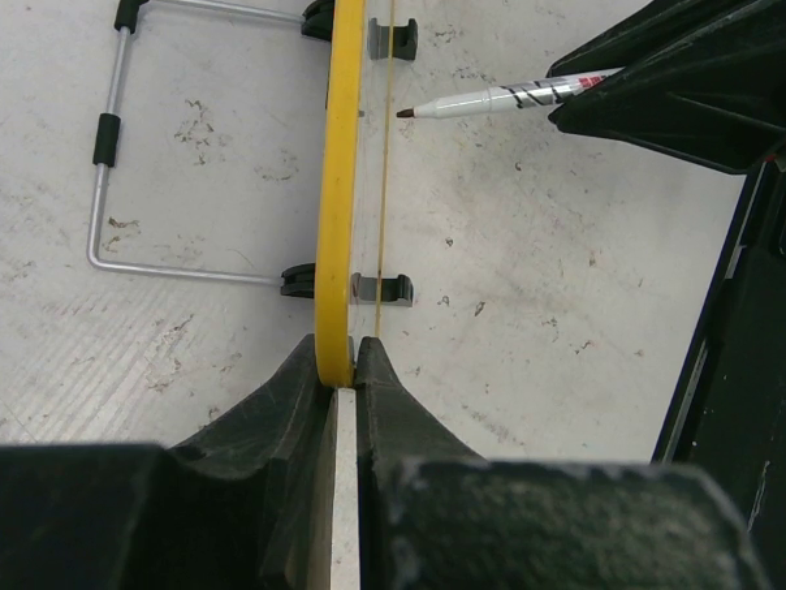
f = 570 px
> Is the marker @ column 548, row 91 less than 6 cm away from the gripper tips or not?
no
